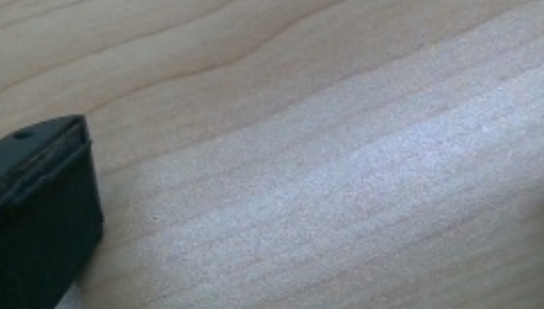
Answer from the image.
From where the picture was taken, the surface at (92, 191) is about 8.6 cm away.
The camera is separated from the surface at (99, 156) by 10.7 cm.
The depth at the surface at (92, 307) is 9.6 cm.
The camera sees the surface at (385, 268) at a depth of 9.5 cm.
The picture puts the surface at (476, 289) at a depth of 9.3 cm.
